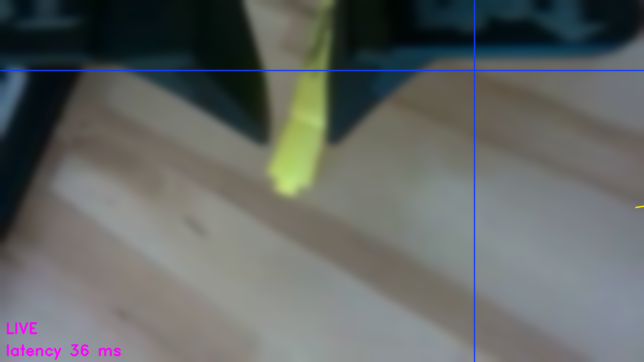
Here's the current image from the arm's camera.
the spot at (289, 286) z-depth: 148 millimetres
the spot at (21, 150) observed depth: 172 millimetres
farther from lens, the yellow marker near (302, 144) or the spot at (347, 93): the yellow marker near (302, 144)
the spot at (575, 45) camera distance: 34 millimetres
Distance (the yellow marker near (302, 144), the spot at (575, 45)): 108 millimetres
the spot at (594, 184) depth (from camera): 126 millimetres
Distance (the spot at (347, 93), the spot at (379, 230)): 84 millimetres
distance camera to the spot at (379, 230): 141 millimetres
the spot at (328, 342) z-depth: 144 millimetres
